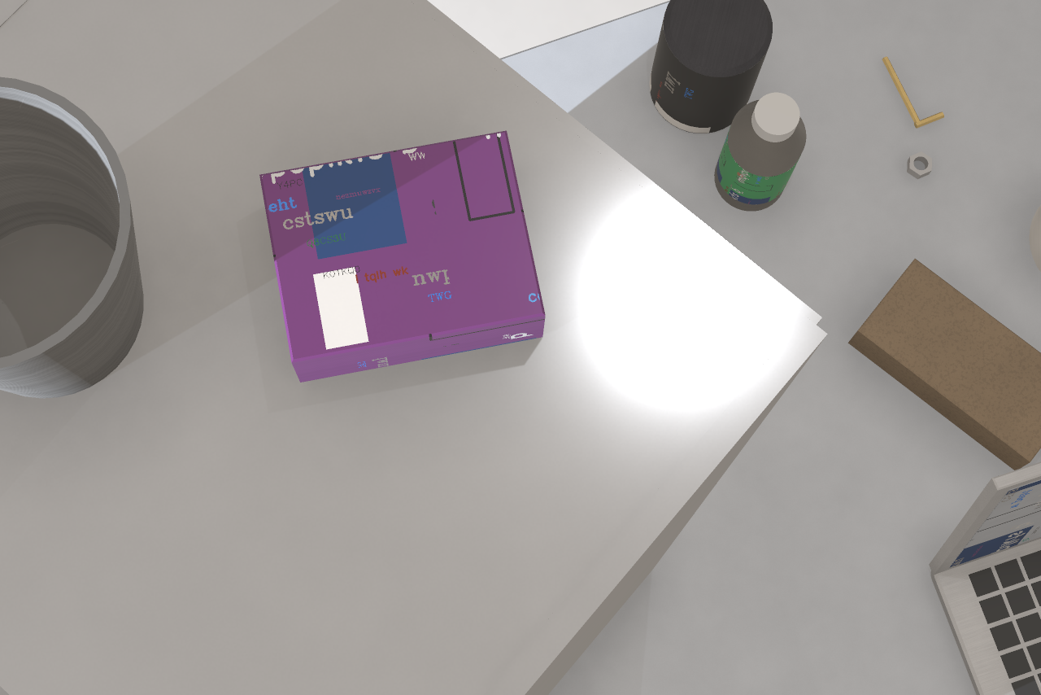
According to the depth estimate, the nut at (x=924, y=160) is 124.8 cm from the camera.
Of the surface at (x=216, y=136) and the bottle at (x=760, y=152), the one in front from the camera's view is the surface at (x=216, y=136).
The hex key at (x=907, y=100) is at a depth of 126.0 cm.
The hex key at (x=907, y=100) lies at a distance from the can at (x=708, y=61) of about 19.2 cm.
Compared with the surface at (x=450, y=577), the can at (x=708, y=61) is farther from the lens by 59.9 cm.
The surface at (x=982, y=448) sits 119.9 cm from the camera.
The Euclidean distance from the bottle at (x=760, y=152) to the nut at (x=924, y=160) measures 16.5 cm.
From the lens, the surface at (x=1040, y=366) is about 117.9 cm away.
